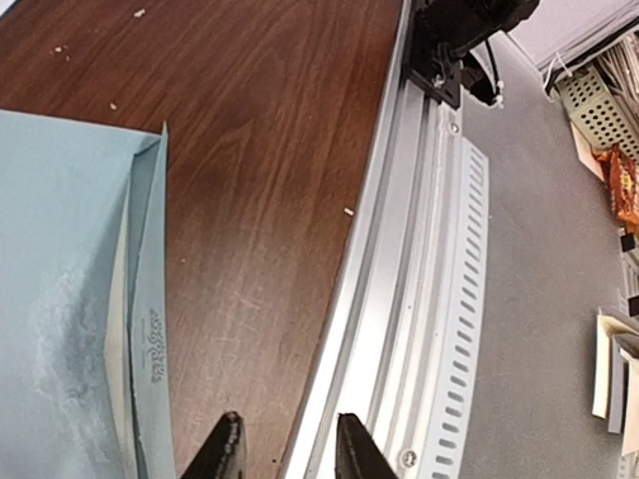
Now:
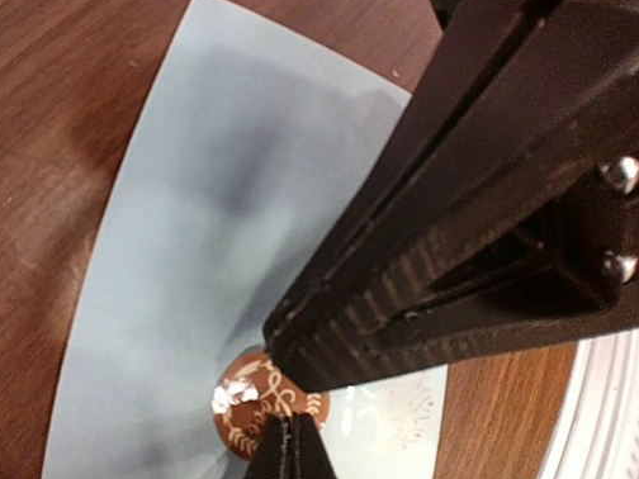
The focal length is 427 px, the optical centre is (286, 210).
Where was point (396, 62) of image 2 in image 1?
[114, 98]
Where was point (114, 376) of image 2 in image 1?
out of view
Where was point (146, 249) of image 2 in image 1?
out of view
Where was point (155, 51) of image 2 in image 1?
out of view
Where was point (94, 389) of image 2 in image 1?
out of view
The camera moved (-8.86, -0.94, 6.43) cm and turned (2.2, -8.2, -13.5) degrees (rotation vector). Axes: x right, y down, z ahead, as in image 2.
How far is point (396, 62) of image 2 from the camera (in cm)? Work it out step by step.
In image 1: (114, 98)
Lens distortion: too large to triangulate
Estimated depth ~ 15.9 cm
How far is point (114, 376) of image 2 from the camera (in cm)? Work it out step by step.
In image 1: out of view, so can't triangulate
Estimated depth ~ 8.4 cm
